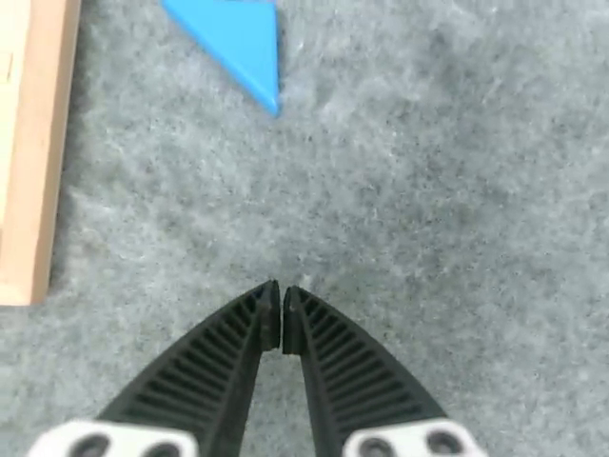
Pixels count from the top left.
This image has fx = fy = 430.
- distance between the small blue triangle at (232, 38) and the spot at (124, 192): 58 millimetres.
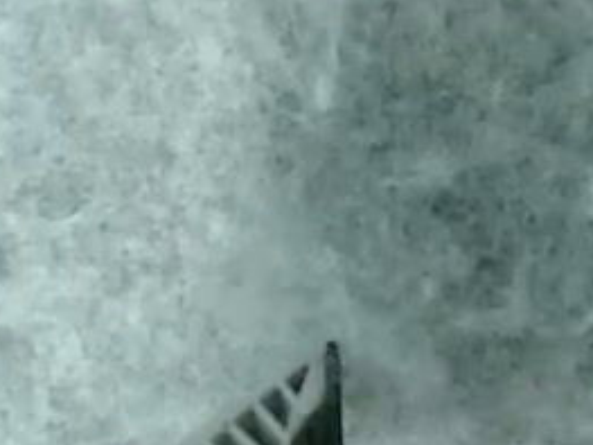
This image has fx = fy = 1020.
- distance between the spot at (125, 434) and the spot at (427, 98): 58 millimetres.
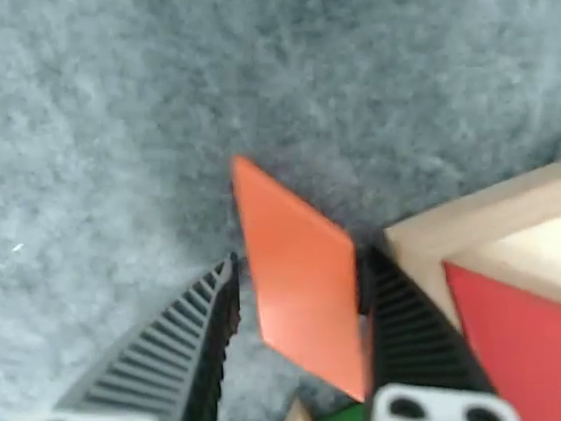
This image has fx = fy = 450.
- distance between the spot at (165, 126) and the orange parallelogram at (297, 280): 50 millimetres.
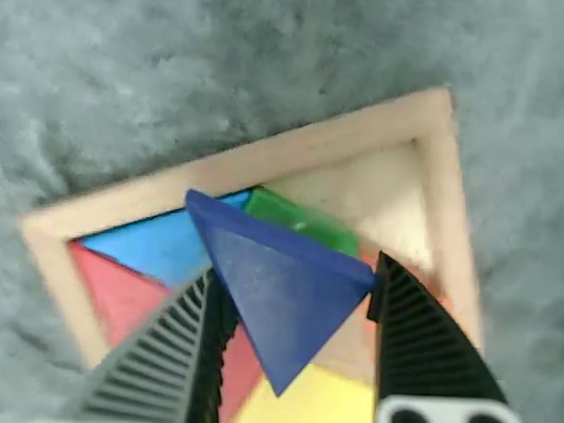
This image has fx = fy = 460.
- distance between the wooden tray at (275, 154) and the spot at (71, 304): 73 millimetres.
